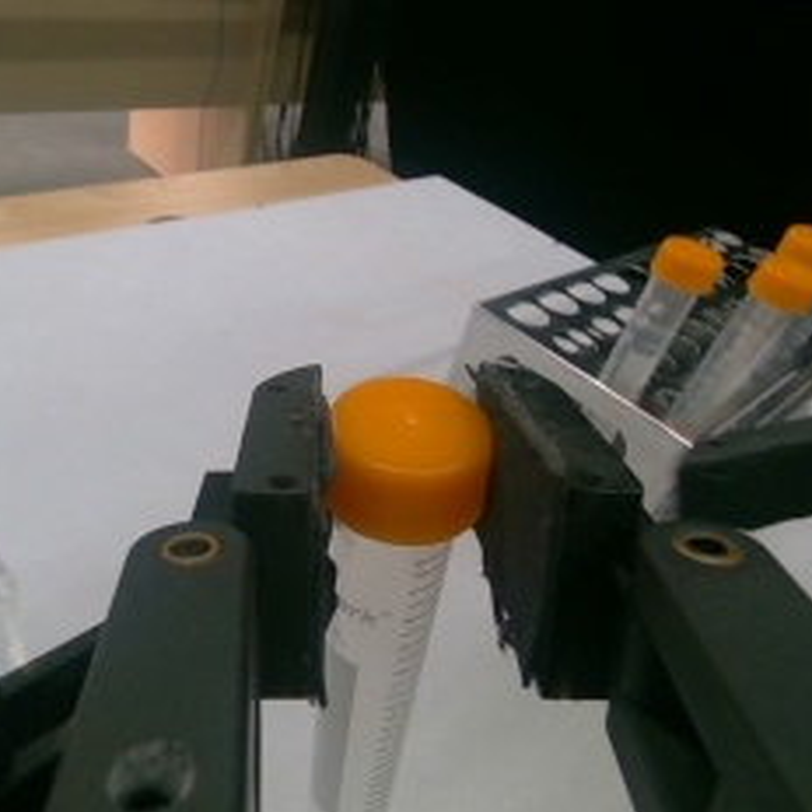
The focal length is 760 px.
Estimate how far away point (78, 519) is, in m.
0.28
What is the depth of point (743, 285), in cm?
39.2
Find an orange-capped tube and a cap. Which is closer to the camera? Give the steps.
Orange-capped tube: at (411, 432), depth ≈ 10.1 cm
Cap: at (684, 260), depth ≈ 25.3 cm
Depths: 10.1 < 25.3
Answer: orange-capped tube
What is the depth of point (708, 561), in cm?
7.0
